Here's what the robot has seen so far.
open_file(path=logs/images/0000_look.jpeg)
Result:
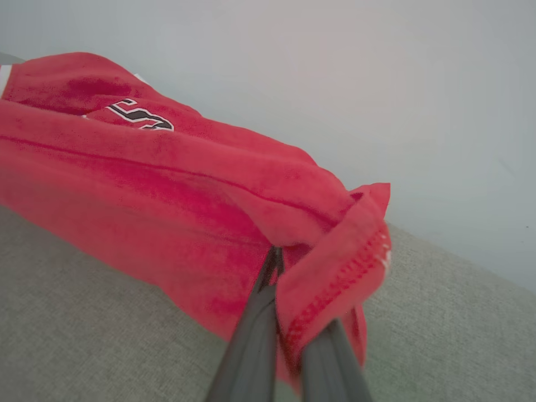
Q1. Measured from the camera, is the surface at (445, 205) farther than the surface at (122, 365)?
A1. yes

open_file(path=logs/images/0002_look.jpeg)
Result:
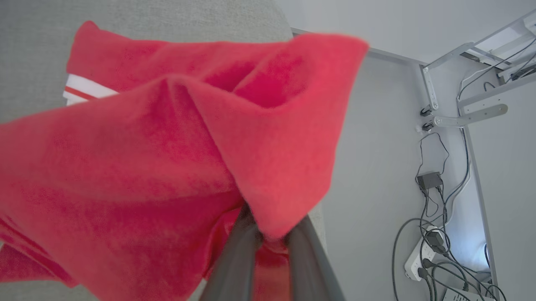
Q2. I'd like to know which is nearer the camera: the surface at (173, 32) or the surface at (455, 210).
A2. the surface at (173, 32)

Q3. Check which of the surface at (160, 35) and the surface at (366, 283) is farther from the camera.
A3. the surface at (366, 283)

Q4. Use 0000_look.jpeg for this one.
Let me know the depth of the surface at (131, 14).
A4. 366 millimetres

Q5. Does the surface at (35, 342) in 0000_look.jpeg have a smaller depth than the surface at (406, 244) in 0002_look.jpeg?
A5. yes

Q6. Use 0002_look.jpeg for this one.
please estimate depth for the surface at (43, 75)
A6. 177 millimetres

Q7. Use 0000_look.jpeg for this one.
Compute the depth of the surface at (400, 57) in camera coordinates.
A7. 261 millimetres

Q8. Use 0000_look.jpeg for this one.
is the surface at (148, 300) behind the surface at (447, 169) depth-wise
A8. no

